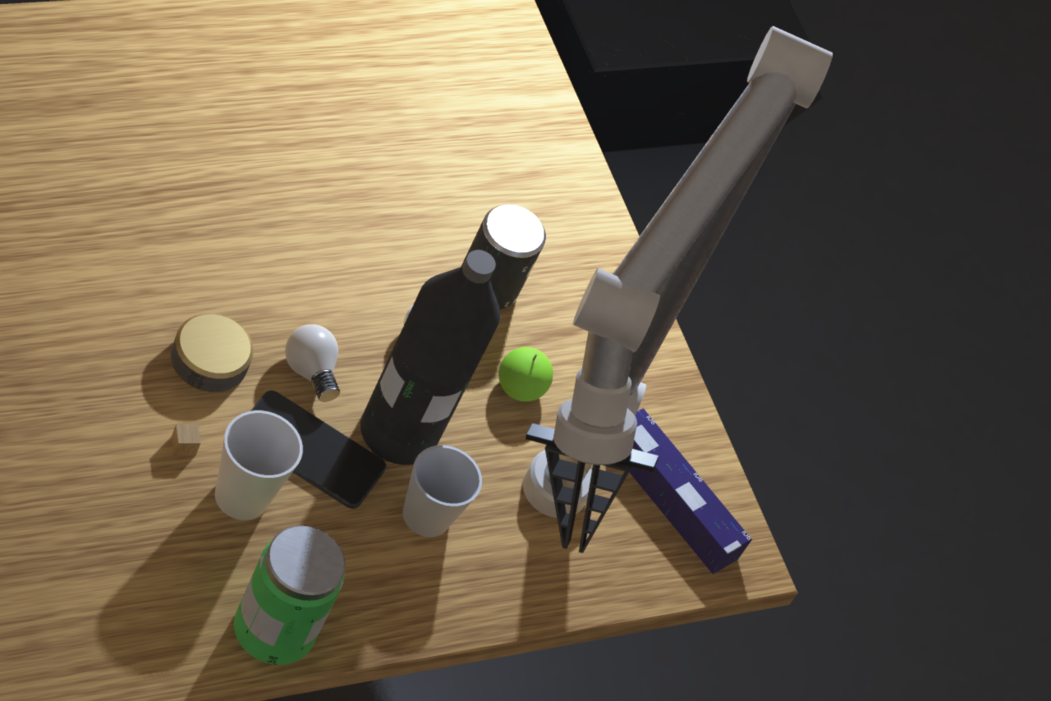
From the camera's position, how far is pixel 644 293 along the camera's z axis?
2.38 m

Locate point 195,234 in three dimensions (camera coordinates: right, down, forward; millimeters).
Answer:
(-368, -130, 3002)

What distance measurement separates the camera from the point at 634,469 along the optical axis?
117.49 inches

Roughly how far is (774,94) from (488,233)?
0.61 m

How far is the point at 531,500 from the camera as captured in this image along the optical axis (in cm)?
291.9

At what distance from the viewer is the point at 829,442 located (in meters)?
4.32

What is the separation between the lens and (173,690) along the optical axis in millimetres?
2663

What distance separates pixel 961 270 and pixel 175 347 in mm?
2101

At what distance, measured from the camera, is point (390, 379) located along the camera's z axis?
111.17 inches

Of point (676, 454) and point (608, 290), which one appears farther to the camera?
point (676, 454)

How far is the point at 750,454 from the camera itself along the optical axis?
4.26 m

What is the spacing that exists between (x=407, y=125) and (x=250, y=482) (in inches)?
24.76

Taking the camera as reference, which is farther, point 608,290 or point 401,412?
point 401,412

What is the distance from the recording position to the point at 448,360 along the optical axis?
9.032 feet

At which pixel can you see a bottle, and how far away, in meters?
[432, 361], 2.759 meters

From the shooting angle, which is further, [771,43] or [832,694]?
[832,694]

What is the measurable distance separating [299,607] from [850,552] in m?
1.75

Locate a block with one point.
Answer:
(185,439)

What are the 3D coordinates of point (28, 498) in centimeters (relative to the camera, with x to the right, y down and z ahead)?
(-50.7, 15.1, 274.0)
